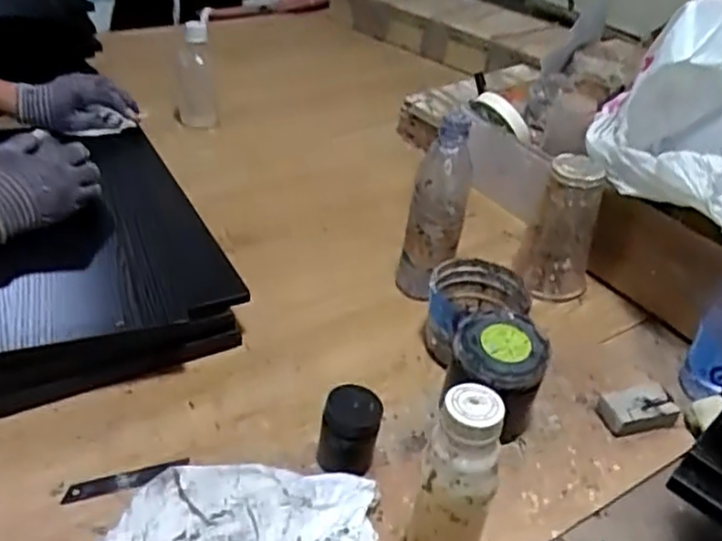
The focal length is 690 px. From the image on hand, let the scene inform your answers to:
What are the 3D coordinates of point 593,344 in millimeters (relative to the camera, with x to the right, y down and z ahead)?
(255, 81, 755)

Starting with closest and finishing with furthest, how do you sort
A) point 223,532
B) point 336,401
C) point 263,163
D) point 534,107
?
point 223,532
point 336,401
point 534,107
point 263,163

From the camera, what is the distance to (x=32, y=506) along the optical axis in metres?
0.55

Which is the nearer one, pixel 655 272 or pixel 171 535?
pixel 171 535

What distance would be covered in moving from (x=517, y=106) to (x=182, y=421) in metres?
0.65

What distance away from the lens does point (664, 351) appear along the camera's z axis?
0.76m

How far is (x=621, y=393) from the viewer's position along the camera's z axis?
66.2cm

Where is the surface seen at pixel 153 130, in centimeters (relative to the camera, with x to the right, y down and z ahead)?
(-30.3, -20.6, 101.2)

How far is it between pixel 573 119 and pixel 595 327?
0.28m

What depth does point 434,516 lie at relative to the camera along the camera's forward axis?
48.9 cm

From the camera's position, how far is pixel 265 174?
1023mm

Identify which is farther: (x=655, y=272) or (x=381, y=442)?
(x=655, y=272)

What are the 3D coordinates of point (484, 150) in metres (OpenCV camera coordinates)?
(0.158, -0.155, 0.885)

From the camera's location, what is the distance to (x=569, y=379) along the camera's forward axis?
0.70m

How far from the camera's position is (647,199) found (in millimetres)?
724

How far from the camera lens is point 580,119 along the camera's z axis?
2.912 ft

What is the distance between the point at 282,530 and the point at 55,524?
181mm

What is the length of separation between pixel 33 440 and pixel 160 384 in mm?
118

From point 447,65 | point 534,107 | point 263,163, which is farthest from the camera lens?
point 447,65

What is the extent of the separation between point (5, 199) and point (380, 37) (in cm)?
90.5

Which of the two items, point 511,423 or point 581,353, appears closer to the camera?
point 511,423

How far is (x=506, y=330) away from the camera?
2.029ft

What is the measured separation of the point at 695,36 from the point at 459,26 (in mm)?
828
